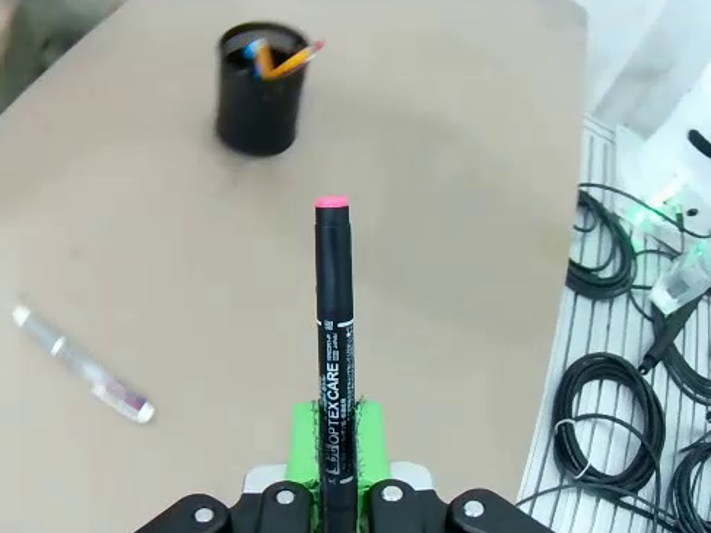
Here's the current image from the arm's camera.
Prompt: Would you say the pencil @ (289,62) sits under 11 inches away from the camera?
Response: no

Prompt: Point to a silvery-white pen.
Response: (83,364)

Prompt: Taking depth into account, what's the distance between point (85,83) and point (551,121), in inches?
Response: Roughly 21.2 inches.

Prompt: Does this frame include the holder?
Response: yes

